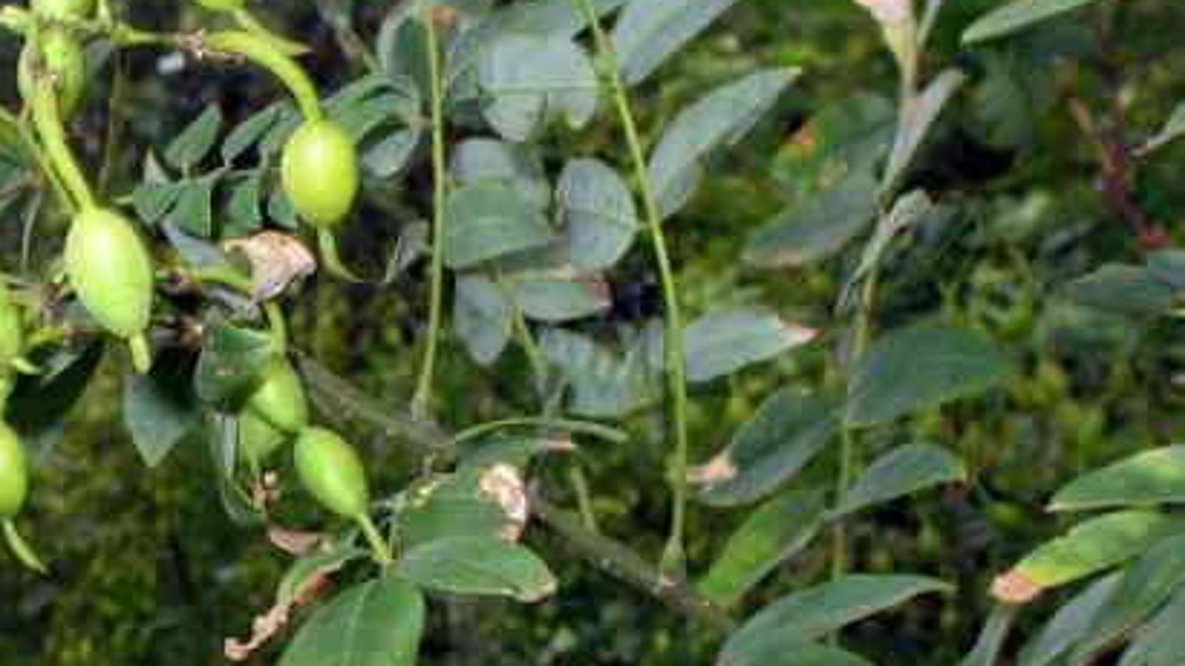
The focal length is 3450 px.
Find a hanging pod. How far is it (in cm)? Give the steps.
Location: (111, 272)
Edges: (87, 211), (136, 335)
Apparent size = sqrt((136 - 87)**2 + (335 - 211)**2) = 133 px
Actual size ~ 1.5 cm
Distance from the camera = focal length * actual size / apparent size = 3450 * 1.5 / 133 = 38.9 cm
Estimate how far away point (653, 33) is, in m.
0.45
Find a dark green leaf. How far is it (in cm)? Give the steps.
Location: (826, 612)
Edges: (722, 650), (944, 583)
Apparent size = sqrt((944 - 722)**2 + (650 - 583)**2) = 232 px
Actual size ~ 2.8 cm
Distance from the camera = focal length * actual size / apparent size = 3450 * 2.8 / 232 = 41.6 cm
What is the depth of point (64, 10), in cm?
38.9
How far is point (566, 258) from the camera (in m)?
0.49
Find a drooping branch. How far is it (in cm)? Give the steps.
Location: (549, 511)
Edges: (301, 367), (728, 627)
Apparent size = sqrt((728 - 301)**2 + (627 - 367)**2) = 500 px
Actual size ~ 6.3 cm
Distance from the camera = focal length * actual size / apparent size = 3450 * 6.3 / 500 = 43.5 cm
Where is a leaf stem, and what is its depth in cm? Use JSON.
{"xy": [641, 191], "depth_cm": 47.5}
